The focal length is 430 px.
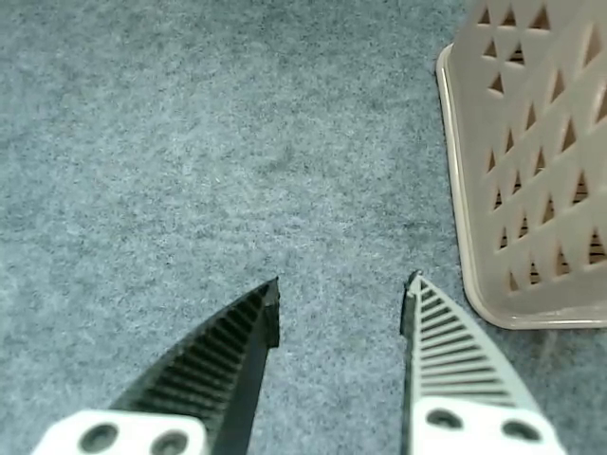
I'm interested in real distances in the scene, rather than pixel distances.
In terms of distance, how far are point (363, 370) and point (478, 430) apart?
0.344 feet

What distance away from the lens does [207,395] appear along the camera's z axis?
0.086 m

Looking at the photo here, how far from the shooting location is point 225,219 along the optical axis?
0.635 ft

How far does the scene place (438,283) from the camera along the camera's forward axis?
7.27 inches

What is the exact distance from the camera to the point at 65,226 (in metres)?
0.193

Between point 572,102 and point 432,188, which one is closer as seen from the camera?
point 572,102

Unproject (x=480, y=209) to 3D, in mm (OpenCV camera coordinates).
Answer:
(72, -8, 174)

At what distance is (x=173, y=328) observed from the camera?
7.04 inches

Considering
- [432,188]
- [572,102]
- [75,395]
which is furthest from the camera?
[432,188]

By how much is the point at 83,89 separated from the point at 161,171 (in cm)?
6.2

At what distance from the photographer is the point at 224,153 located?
0.667 feet

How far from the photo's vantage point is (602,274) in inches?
4.27

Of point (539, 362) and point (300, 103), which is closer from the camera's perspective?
point (539, 362)

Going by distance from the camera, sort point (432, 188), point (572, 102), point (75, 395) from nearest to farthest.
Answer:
point (572, 102) → point (75, 395) → point (432, 188)

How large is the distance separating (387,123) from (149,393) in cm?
16.6

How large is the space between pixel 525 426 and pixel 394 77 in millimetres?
181

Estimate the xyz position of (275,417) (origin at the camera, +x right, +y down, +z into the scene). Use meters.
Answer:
(-0.011, 0.074, 0.168)

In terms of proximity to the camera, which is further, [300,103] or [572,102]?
[300,103]

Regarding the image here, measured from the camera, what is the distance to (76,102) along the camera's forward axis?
212 mm

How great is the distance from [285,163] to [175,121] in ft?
0.190

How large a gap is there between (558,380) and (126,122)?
0.222 meters

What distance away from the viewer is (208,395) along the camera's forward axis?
0.283 feet

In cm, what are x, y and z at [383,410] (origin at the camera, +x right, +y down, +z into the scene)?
(3.2, 7.2, 16.9)
